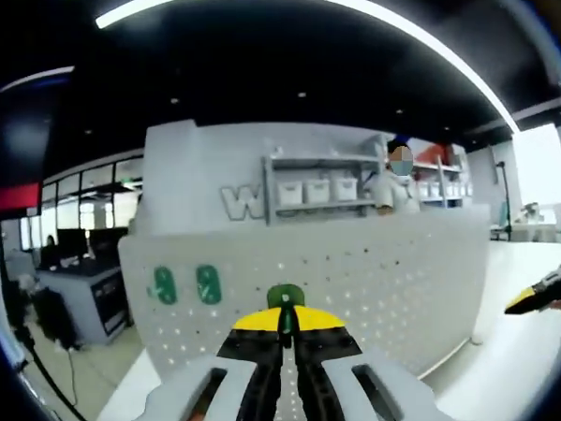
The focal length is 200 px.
distance camera the point at 446,156
(in metres)
=> ~3.34 m
What's the depth to the point at 112,219? (in metres)
=> ~2.61 m
Is the white perforated mounting plate at pixel 375,276 in excess of 0.1 m from the lens? (yes/no)
It may not be in the frame, in which case answer "NOT_FOUND".
=> Yes
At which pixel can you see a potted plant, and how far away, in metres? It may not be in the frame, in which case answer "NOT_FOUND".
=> NOT_FOUND
